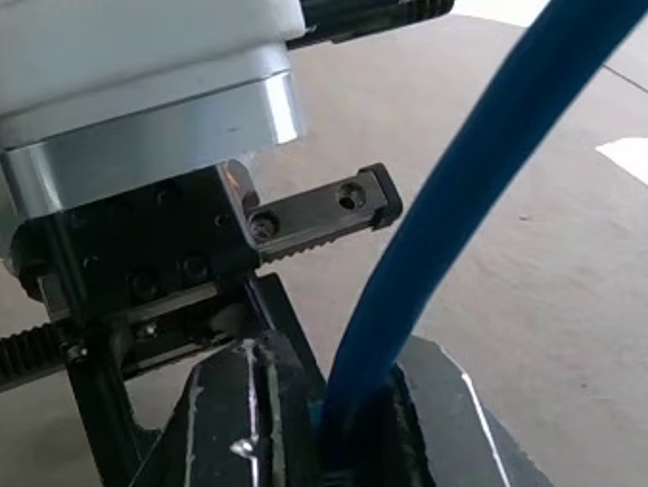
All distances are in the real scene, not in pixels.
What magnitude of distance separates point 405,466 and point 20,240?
0.11 meters

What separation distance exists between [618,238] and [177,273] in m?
0.18

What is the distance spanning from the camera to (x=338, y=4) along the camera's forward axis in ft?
0.43

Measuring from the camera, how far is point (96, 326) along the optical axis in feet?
0.49

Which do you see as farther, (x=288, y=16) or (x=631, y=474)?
(x=631, y=474)

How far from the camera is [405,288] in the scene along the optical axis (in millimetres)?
69

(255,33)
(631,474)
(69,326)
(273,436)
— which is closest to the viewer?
(273,436)

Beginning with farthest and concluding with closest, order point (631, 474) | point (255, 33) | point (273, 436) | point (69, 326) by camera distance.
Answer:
point (631, 474)
point (69, 326)
point (255, 33)
point (273, 436)

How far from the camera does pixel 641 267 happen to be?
0.26m

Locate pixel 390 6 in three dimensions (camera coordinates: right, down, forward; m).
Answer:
(0.011, -0.041, 0.134)

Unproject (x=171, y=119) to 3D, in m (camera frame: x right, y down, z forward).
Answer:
(-0.024, -0.019, 0.116)

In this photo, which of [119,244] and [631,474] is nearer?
[119,244]

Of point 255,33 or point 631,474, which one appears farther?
point 631,474

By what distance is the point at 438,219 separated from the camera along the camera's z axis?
0.213 ft

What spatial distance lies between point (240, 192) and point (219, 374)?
3.60 inches

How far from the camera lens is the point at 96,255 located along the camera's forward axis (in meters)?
0.15

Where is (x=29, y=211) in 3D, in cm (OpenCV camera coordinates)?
(-4.7, -0.5, 11.6)

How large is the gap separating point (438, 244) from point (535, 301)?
0.19 meters

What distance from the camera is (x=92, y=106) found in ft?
0.36

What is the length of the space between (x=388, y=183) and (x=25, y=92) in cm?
9.5

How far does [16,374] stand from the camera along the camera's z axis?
160 mm

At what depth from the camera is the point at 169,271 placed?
150 millimetres

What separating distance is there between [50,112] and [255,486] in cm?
7.1
